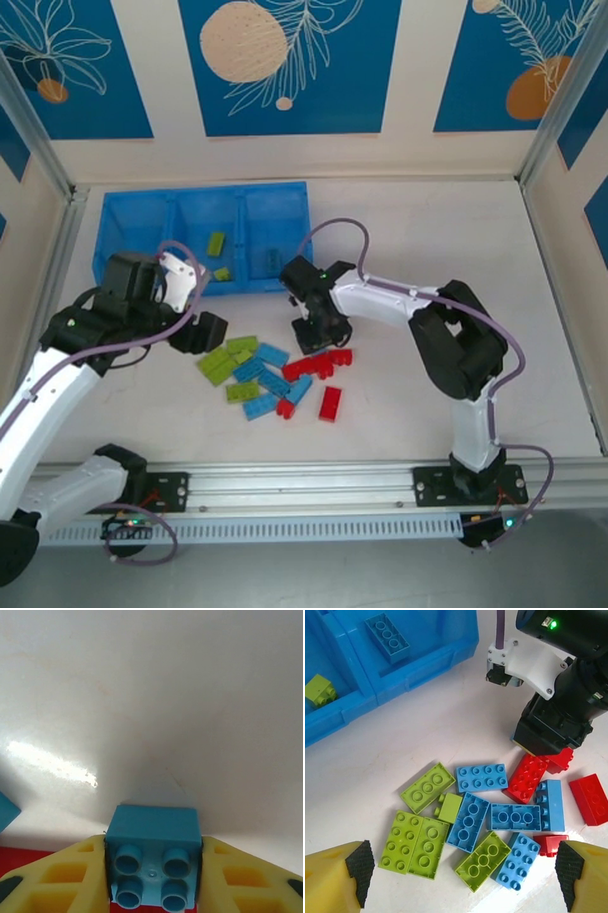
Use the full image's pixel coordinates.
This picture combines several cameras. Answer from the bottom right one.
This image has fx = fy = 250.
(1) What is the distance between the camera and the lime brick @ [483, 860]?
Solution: The depth is 0.284 metres.
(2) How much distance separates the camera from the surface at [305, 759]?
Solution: Depth: 0.296 metres.
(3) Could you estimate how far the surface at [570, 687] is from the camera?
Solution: Its depth is about 0.221 metres.
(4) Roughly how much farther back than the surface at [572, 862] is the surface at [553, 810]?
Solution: The surface at [553, 810] is 0.220 metres farther back.
